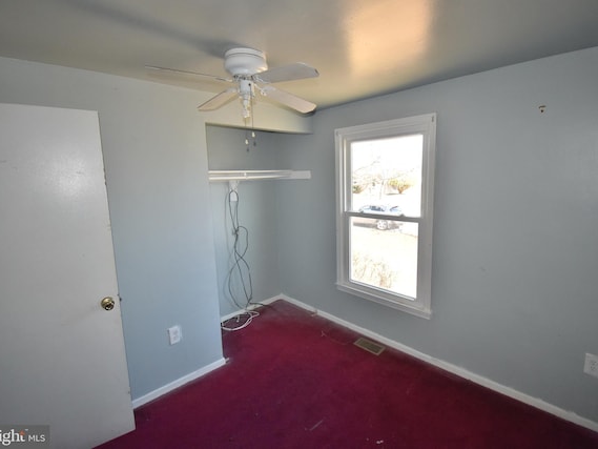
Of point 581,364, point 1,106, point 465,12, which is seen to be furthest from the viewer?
point 581,364

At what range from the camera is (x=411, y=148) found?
2.35m

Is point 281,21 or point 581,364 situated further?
point 581,364

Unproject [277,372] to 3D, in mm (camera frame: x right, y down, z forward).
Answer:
(-166, 1214, 2433)

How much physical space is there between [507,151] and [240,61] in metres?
1.73

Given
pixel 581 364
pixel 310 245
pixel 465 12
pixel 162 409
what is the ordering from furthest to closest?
pixel 310 245 > pixel 162 409 > pixel 581 364 > pixel 465 12

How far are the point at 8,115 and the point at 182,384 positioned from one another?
2041mm

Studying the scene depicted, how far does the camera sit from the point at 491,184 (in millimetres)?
1957

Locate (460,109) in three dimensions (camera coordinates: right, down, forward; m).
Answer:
(1.15, -0.81, 2.04)

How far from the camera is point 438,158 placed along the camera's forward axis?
7.16 feet

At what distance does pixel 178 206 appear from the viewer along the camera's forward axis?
2261 mm

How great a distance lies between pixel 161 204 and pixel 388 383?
215cm

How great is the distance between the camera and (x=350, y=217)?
9.49 ft

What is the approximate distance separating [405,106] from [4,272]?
2693 mm

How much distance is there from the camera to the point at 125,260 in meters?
2.07

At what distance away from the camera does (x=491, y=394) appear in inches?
80.0

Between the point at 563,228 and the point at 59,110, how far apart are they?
2.89m

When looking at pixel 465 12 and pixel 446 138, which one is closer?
pixel 465 12

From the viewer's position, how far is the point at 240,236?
135 inches

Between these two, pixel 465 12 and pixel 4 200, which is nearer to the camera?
pixel 465 12

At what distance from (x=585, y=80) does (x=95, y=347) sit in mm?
3149

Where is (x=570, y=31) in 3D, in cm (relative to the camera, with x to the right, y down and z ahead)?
(129, -92, 134)

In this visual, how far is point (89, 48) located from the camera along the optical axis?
153 centimetres
